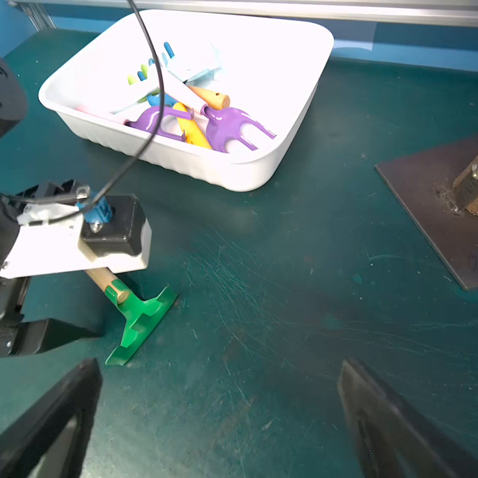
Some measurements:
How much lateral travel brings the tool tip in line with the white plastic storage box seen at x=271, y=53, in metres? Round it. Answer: right by 0.08 metres
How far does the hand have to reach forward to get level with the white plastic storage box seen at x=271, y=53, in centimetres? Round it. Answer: 40 centimetres
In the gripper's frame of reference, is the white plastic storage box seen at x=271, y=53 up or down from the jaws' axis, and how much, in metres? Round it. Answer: up by 0.13 metres
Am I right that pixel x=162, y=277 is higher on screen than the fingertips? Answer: yes
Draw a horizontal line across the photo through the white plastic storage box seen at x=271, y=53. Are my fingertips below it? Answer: yes
